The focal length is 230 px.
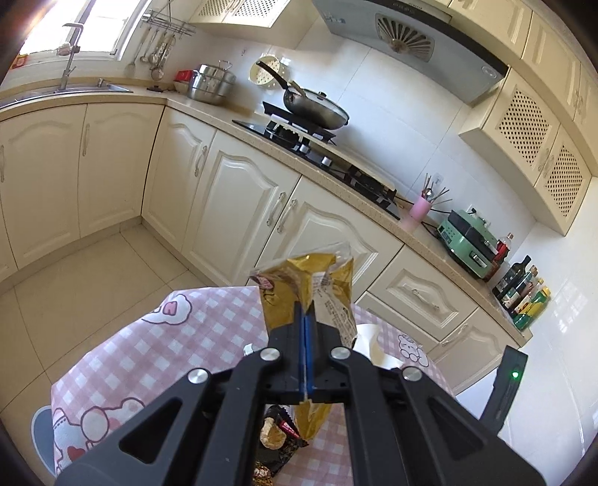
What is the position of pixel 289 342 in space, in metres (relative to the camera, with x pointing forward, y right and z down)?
(0.090, -0.005, 0.039)

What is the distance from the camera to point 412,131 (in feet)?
3.35

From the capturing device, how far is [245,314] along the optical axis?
265 mm

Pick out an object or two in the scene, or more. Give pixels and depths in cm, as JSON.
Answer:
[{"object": "small dark wrapper", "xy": [279, 434], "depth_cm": 14.5}, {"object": "gold snack bag", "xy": [310, 288], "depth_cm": 11.4}, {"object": "round table", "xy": [209, 329], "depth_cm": 22.4}]

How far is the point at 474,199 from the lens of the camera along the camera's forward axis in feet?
3.29

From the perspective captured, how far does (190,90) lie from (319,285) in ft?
5.02

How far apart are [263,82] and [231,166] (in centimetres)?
79.3

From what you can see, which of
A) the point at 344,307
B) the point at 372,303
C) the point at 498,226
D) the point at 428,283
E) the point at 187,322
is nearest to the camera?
the point at 344,307

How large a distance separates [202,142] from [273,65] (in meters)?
0.80

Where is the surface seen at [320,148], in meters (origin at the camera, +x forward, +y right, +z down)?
(0.906, 0.083, -0.426)

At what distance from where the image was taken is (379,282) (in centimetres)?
77.6

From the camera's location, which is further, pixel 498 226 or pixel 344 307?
pixel 498 226

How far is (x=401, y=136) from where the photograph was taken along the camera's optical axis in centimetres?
105.1

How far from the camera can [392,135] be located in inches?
41.91

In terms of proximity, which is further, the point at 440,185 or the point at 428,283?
the point at 440,185

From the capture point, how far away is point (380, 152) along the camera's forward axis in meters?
1.12

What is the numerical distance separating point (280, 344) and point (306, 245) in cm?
74.1

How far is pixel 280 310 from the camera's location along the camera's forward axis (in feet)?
0.41
